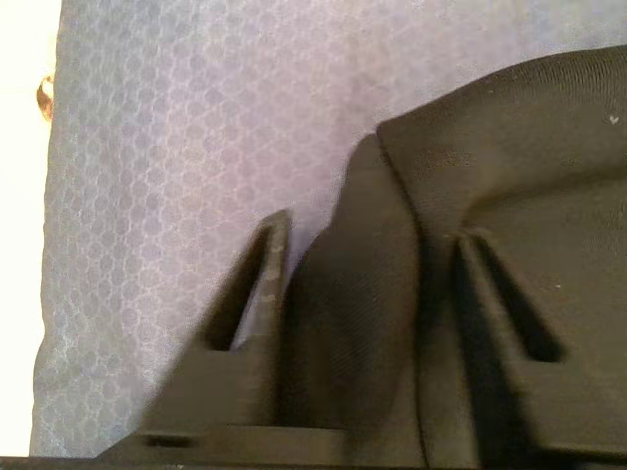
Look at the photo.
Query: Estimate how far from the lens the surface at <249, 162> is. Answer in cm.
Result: Somewhere near 12.1 centimeters.
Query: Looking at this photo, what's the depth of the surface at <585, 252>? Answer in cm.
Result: Somewhere near 13.5 centimeters.
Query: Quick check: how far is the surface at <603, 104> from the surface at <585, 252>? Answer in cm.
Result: The distance is about 4.7 centimeters.
